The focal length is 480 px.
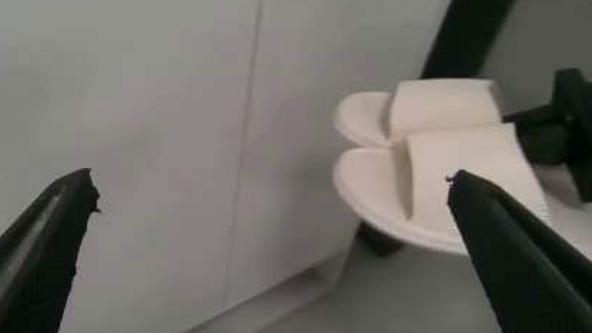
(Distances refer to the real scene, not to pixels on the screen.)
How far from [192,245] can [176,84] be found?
191mm

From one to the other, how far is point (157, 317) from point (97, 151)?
0.860 feet

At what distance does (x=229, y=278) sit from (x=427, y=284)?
0.518m

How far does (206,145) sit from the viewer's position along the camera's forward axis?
394 millimetres

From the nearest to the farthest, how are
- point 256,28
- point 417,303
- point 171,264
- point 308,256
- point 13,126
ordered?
1. point 13,126
2. point 256,28
3. point 171,264
4. point 308,256
5. point 417,303

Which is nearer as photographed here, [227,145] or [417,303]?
[227,145]

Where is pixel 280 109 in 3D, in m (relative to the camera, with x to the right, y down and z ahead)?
(-0.016, -0.052, 0.434)

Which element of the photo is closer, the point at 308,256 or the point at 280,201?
the point at 280,201

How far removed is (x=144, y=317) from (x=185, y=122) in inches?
9.73

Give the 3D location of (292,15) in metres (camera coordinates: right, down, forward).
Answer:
(-0.005, -0.119, 0.382)

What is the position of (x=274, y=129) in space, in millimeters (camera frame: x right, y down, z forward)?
(-22, -34, 445)

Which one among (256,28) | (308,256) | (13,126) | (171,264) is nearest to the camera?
(13,126)

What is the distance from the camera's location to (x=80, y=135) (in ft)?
0.985

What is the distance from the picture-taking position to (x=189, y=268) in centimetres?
48.8

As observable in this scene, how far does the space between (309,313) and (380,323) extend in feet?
0.437

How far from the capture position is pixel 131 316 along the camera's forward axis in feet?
1.527

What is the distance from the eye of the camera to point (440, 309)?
915 millimetres

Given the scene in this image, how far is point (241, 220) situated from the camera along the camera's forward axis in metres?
0.496

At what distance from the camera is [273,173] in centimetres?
48.1

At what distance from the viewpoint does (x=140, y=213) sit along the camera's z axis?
0.384 metres

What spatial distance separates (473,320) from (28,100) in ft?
2.899

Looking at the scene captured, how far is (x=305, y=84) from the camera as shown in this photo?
0.441 m

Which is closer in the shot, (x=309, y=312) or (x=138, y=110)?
(x=138, y=110)
